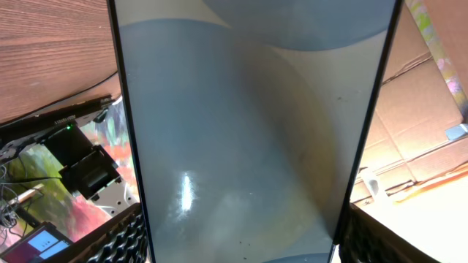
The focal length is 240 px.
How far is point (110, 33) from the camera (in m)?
0.314
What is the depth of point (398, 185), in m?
0.888
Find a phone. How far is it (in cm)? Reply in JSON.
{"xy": [251, 74], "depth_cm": 7.0}
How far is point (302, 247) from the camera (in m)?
0.093
